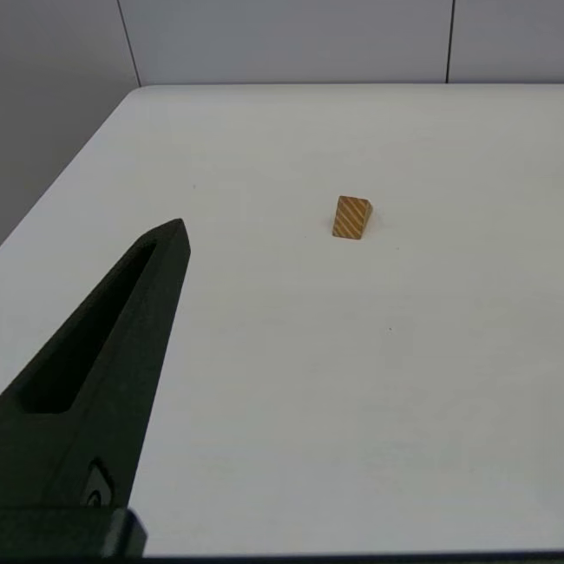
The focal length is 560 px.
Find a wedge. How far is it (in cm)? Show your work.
Location: (350, 217)
Edge pixels: (348, 238), (356, 197)
Span in the image = sqrt((356 - 348)^2 + (238 - 197)^2) = 42 px
Real span: about 3.6 cm
Depth = focal length * real span / span in the image = 560 * 3.6 / 42 = 48.0 cm
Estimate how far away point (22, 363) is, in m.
0.363
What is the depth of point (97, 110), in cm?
74.6
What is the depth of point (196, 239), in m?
0.464
